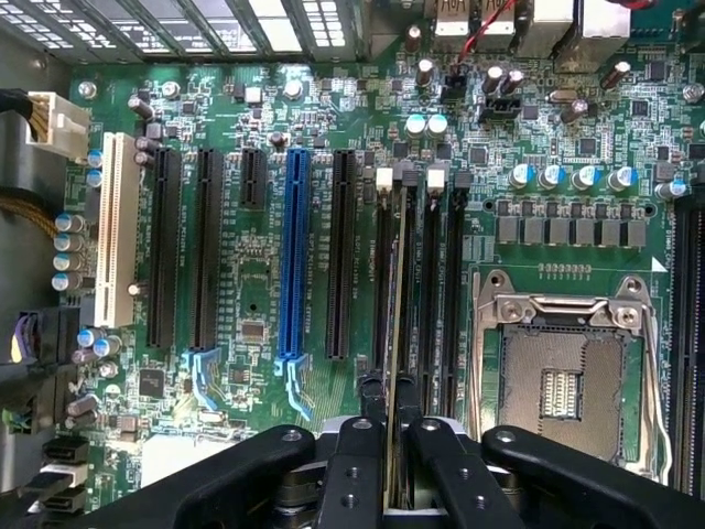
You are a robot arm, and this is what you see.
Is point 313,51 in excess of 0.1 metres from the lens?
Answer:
yes
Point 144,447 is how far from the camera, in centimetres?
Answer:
It's about 19.3 centimetres away.
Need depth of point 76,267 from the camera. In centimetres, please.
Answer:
The camera is 20.2 centimetres from point 76,267.
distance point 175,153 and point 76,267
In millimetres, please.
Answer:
It comes to 72 millimetres.
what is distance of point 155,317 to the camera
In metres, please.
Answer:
The depth is 0.192 metres.
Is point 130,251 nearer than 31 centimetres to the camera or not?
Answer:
yes
